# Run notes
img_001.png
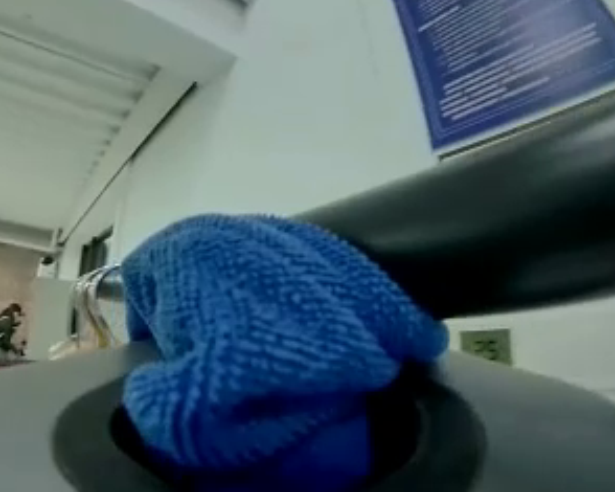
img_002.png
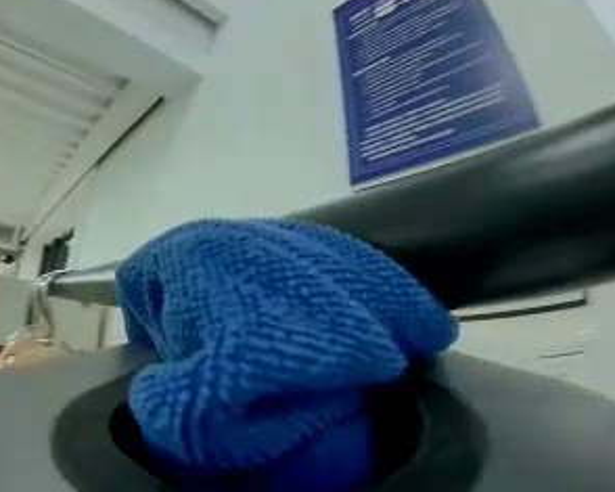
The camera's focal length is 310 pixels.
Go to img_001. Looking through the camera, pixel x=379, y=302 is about 0.075 m away.
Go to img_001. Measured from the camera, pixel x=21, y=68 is 1.099 m away.
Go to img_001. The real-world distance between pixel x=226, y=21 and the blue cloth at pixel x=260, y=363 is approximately 1.235 m.
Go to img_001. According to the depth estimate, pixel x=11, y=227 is 3.587 m from the camera.
